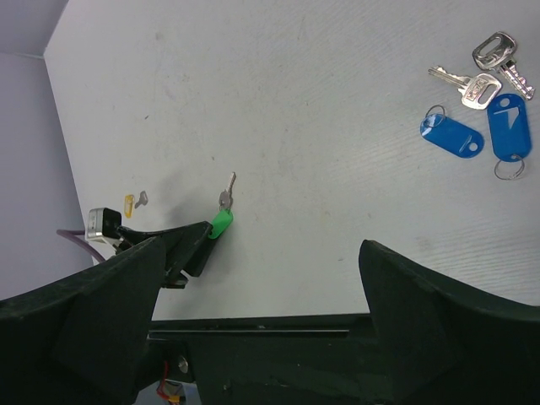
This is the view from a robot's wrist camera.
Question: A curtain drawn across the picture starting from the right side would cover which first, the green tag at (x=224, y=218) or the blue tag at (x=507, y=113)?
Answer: the blue tag

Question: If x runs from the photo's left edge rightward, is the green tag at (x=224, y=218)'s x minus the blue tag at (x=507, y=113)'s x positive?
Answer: no

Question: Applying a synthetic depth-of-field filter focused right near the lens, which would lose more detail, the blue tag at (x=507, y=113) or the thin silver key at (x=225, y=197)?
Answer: the thin silver key

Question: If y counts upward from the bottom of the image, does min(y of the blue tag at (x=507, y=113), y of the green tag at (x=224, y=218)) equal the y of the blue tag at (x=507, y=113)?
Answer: no

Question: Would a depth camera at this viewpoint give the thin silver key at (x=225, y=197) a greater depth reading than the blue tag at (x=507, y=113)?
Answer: yes

